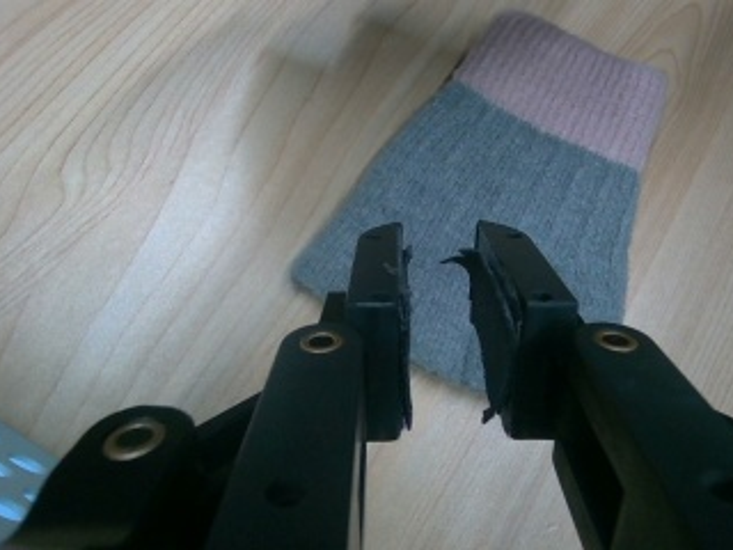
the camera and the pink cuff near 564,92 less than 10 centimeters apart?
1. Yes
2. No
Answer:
2
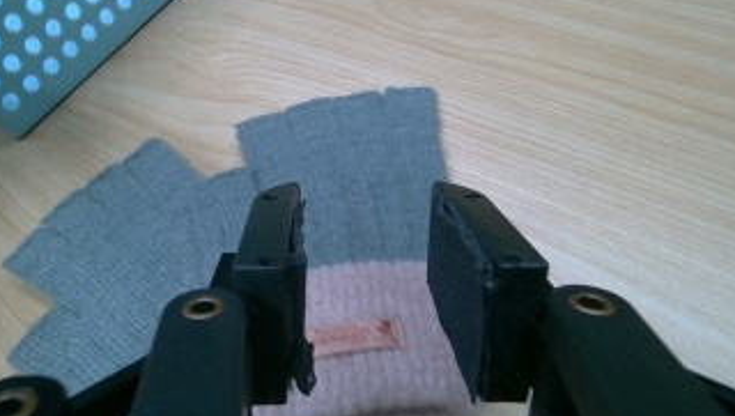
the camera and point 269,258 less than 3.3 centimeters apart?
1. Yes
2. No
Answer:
2
